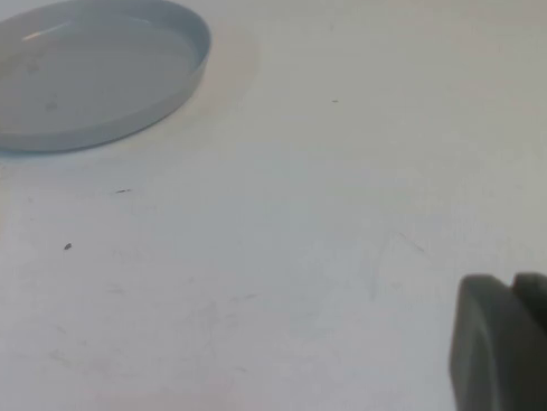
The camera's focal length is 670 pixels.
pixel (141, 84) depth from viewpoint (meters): 0.437
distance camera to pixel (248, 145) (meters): 0.390
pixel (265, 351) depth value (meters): 0.283
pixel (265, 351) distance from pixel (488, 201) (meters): 0.147
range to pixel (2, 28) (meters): 0.476
